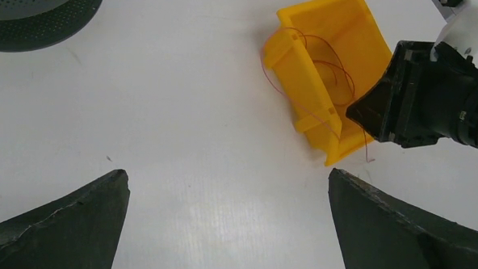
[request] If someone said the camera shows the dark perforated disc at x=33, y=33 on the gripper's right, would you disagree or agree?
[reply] disagree
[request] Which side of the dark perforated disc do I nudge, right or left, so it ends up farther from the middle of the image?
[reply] right
